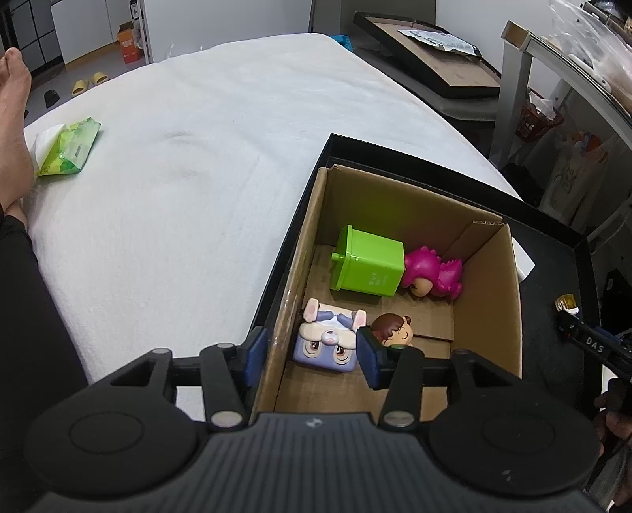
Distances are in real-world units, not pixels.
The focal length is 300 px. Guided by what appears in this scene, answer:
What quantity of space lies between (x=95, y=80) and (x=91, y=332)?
1.915 metres

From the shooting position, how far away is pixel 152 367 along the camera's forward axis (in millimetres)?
82

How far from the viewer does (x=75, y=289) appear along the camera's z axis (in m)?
0.229

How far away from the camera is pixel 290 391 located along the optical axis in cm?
20.3

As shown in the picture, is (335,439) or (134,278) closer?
(335,439)

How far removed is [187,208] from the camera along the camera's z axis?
0.283 meters

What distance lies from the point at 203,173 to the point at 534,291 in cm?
41.4

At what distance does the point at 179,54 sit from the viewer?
106.6 centimetres

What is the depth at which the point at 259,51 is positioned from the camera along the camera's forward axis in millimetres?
495

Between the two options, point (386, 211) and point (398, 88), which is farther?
point (398, 88)

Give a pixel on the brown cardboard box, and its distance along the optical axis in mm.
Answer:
[490, 292], 195 mm

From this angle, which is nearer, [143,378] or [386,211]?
[143,378]

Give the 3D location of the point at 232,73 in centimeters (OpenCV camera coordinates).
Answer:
(-14.3, -34.1, 43.7)

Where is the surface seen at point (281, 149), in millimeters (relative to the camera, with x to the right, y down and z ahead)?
(-37, -138, 337)

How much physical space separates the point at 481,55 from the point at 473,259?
33.70 inches

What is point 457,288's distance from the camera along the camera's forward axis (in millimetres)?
233

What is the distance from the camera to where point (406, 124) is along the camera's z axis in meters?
0.392

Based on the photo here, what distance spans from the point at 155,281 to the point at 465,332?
0.900 ft
